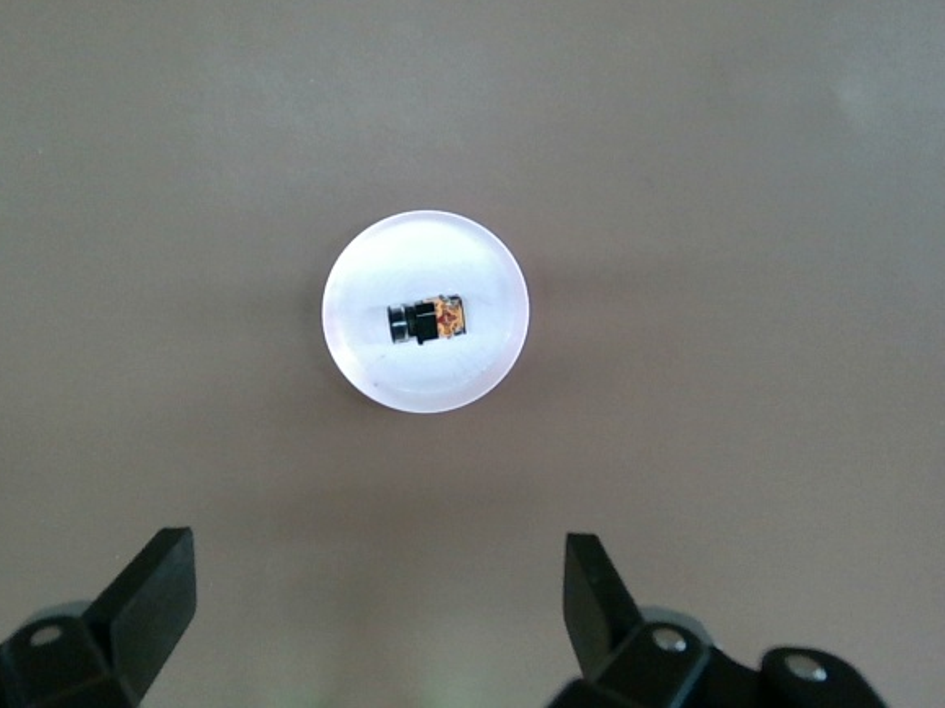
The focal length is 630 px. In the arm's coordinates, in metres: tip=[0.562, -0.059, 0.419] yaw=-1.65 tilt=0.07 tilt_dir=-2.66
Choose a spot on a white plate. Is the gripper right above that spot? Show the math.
White plate: at (420, 255)
Where the gripper would land: (392, 303)
Offset right in the image ≈ 0.027 m
Offset up in the image ≈ 0.043 m
Image right, in the arm's axes = (cos(yaw), sin(yaw)) = (cos(-1.65), sin(-1.65)) = (-0.079, -0.997)
Image up, in the arm's axes = (-sin(yaw), cos(yaw)) = (0.997, -0.079)
Move = offset right · image right + offset up · image up = 0.027 · (-0.079, -0.997) + 0.043 · (0.997, -0.079) = (0.041, -0.030) m
New position = tip + move = (0.562, -0.059) + (0.041, -0.030) = (0.603, -0.089) m
Length of the move = √(0.041² + (-0.030)²) = 0.051 m
Lined up (within 0.02 m)? 0.051 ≥ 0.02, so no
